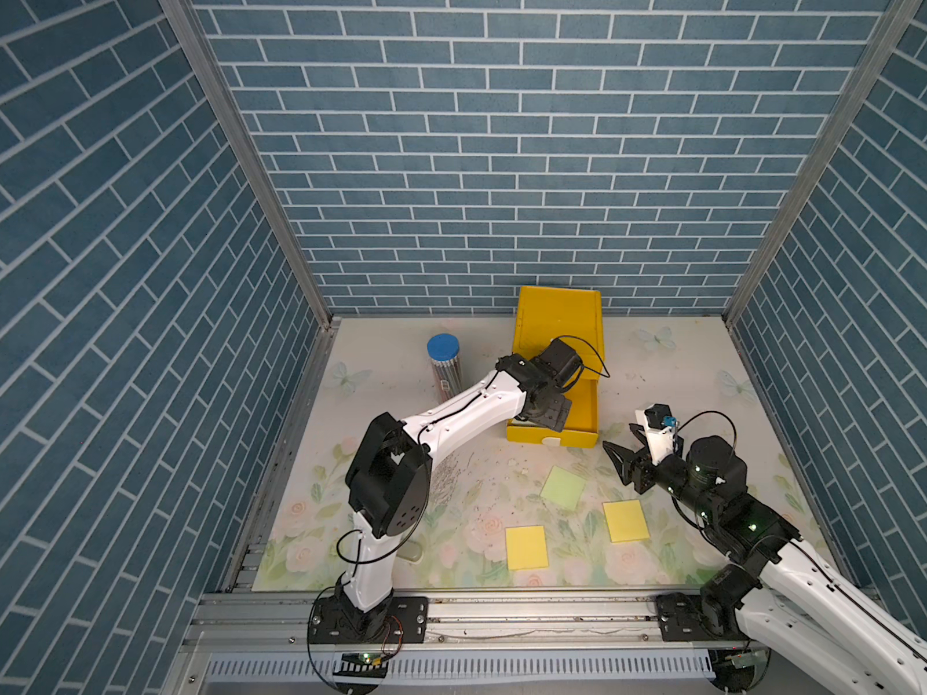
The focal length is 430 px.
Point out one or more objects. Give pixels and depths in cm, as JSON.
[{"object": "white cable duct", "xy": [217, 665], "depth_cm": 71.1}]
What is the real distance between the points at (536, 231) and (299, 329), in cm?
68.2
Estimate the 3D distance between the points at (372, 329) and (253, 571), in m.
0.64
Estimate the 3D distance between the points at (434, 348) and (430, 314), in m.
0.40
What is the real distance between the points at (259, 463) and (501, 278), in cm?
73.5
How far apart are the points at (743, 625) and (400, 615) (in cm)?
55.3
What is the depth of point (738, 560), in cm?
55.2
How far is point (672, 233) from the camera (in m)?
1.07
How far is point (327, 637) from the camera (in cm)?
72.9
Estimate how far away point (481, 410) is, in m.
0.56
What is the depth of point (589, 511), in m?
0.88
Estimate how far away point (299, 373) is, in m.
1.15
